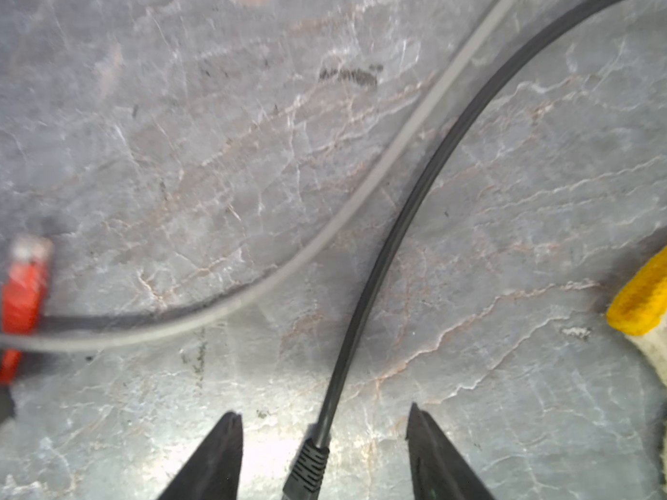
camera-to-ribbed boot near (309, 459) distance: 5.6 inches.
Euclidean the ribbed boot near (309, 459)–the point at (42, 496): 5.1 inches.
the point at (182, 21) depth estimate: 5.9 inches.
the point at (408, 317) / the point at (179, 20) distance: 6.6 inches.
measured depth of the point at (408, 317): 5.7 inches.
